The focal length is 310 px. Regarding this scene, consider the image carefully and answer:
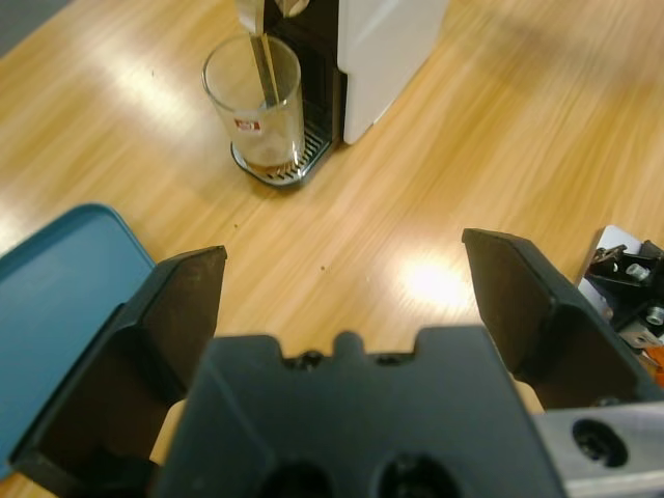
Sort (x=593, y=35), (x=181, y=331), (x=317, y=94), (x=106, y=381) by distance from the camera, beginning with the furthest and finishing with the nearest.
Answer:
(x=593, y=35) > (x=317, y=94) > (x=181, y=331) > (x=106, y=381)

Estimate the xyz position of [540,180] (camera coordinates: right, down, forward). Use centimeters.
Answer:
(22.4, -9.9, 34.2)

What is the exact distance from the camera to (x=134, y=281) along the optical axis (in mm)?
290

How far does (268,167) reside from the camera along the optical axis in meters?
0.29

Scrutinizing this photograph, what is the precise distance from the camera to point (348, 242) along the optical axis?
0.31 m

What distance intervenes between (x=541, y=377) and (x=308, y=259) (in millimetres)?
241

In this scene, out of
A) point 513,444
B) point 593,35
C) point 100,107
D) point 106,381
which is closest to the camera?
point 513,444

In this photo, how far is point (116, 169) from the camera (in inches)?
12.55

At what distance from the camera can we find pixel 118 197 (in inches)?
12.26

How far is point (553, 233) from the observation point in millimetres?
326

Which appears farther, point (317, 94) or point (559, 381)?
point (317, 94)

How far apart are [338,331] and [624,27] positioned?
0.59m

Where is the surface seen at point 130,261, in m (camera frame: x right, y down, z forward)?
(-0.200, -0.007, 0.294)

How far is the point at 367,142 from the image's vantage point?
343mm

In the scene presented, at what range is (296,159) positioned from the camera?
295 millimetres

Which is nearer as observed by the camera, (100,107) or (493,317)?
(493,317)

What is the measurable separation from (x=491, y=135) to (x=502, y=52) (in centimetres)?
13.1

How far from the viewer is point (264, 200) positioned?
0.32 metres

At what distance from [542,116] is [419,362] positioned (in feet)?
1.43

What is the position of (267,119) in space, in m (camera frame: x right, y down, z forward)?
(-0.053, -0.111, 0.229)

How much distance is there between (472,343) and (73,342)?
0.34 metres

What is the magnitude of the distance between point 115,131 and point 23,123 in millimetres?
109

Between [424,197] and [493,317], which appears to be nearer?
[493,317]
